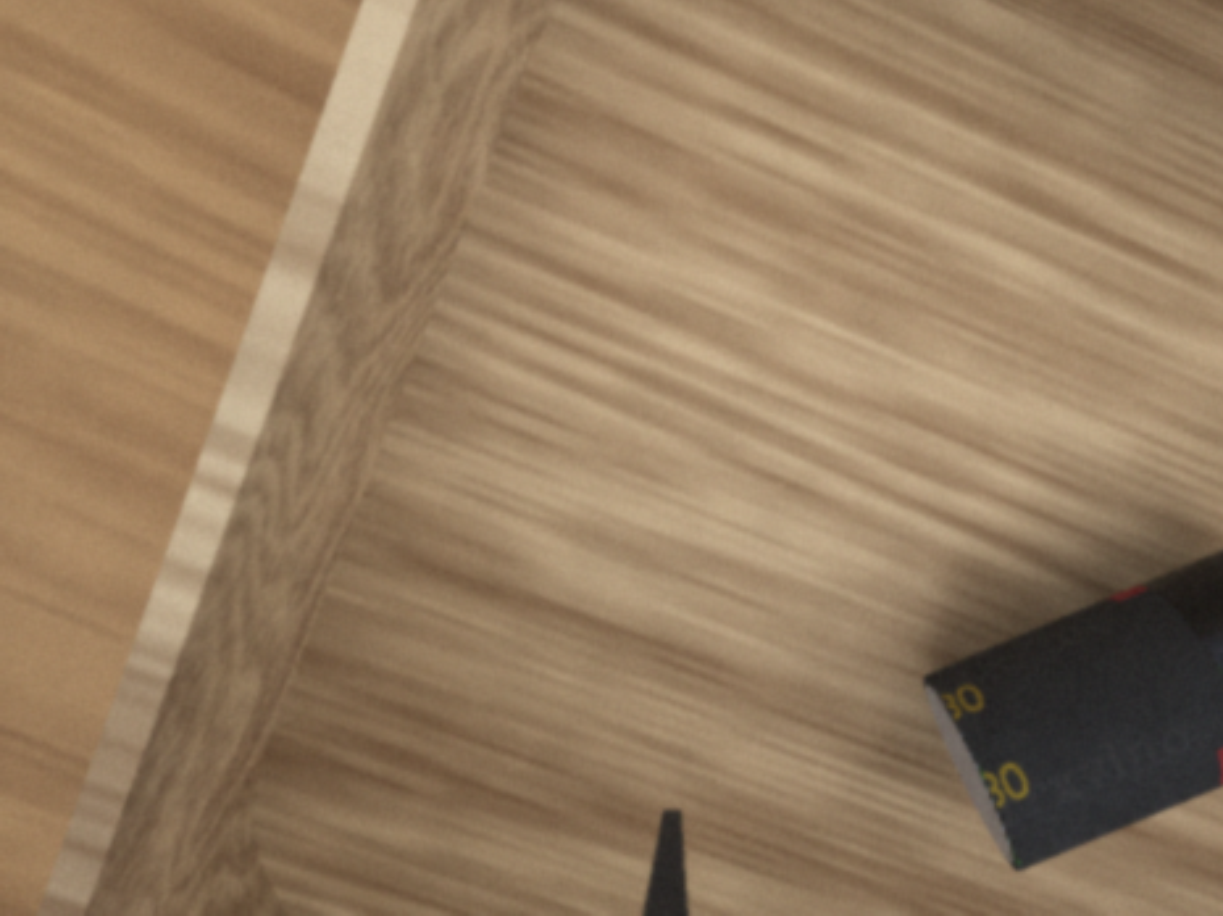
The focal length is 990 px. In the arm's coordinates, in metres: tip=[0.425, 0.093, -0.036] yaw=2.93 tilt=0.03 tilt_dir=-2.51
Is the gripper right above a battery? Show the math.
Battery: at (1145, 698)
Spot straight below the gripper: (894, 632)
Offset right in the picture ≈ 0.031 m
Offset up in the picture ≈ 0.000 m
Picture right, in the arm's axes = (cos(yaw), sin(yaw)) = (cos(2.93), sin(2.93)) = (-0.978, 0.210)
Picture up, in the arm's axes = (-sin(yaw), cos(yaw)) = (-0.210, -0.978)
Move = offset right × picture right + offset up × picture up = 0.031 × (-0.978, 0.210) + 0.000 × (-0.210, -0.978) = (-0.030, 0.007) m
Target = tip + move = (0.425, 0.093) + (-0.030, 0.007) = (0.395, 0.100) m
Distance to move = √((-0.030)² + 0.007²) = 0.031 m
Lined up (within 0.02 m)? 0.031 ≥ 0.02, so no
